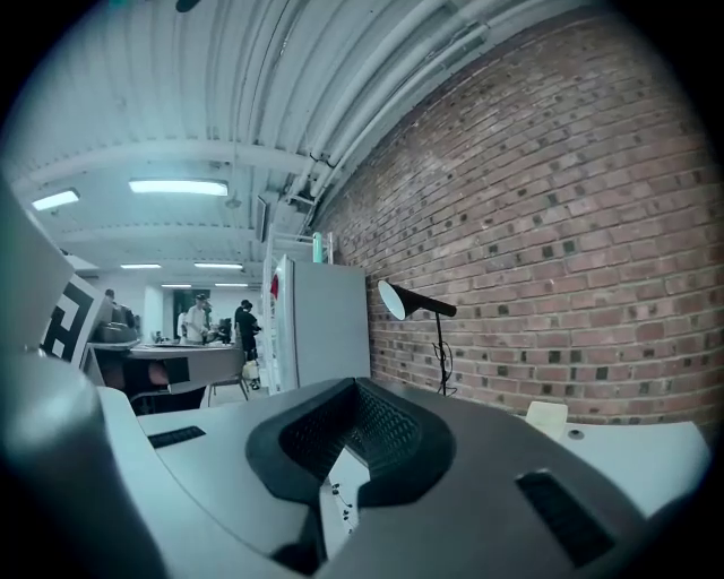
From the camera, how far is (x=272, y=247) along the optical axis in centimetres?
129.0

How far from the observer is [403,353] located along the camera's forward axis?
3.072ft

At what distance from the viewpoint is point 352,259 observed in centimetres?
141.7

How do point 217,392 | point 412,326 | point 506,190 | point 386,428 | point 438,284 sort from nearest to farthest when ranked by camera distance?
point 386,428 → point 506,190 → point 438,284 → point 412,326 → point 217,392

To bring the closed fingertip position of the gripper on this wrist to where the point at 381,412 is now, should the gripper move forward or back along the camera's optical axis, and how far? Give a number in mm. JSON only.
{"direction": "back", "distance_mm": 29}

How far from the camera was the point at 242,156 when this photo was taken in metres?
1.138

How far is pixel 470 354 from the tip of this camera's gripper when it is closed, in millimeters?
723

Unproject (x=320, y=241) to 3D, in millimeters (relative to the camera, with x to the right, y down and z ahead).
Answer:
(-265, -320, 1043)

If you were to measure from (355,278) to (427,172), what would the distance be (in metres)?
0.761

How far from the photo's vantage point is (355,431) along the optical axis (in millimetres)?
95

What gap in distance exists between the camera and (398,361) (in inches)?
37.80

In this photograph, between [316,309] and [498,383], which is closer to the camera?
[498,383]

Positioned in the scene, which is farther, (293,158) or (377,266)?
(293,158)

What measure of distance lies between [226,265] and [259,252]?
0.750 m

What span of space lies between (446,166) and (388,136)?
68.5cm

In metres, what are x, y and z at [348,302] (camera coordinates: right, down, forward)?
(-0.084, 0.066, 1.051)

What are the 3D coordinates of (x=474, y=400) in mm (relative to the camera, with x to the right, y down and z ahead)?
(477, 465, 579)

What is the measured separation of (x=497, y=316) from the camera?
54.8 centimetres

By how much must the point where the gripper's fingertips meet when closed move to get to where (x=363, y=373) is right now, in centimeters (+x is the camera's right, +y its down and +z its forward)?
(1.4, 47.2, 92.6)

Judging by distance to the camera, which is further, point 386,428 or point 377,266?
point 377,266

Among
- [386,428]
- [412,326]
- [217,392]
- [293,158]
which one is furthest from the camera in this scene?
[217,392]

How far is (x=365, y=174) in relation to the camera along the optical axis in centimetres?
126.6

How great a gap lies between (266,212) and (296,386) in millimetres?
2102

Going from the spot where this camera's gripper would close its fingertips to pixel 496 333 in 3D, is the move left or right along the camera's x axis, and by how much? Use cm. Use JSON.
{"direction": "right", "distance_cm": 51.6}

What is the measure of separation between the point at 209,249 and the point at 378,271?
384.9 cm

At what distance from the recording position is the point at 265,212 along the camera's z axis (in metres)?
1.909

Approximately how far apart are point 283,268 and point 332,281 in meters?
0.287
